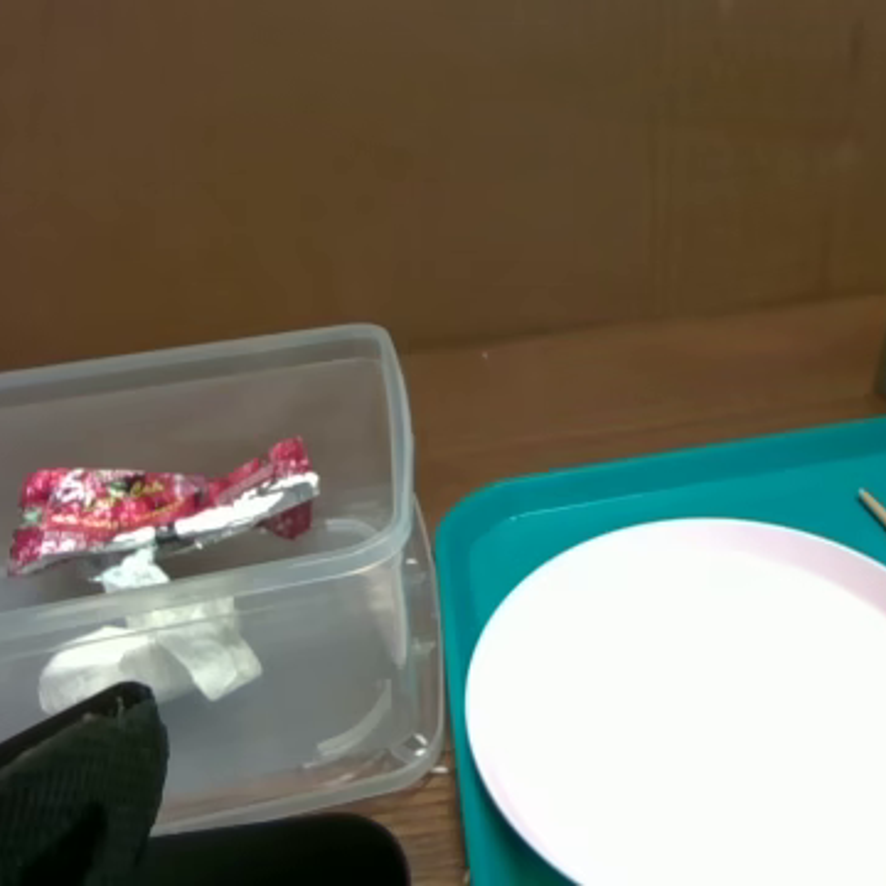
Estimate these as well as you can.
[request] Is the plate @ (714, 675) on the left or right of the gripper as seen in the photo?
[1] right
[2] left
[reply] [1] right
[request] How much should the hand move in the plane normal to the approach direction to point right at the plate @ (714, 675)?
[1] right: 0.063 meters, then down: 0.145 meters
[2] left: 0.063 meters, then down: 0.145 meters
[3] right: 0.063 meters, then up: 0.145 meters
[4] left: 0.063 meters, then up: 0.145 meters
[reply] [1] right: 0.063 meters, then down: 0.145 meters
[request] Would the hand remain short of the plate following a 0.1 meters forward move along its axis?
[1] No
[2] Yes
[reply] [2] Yes
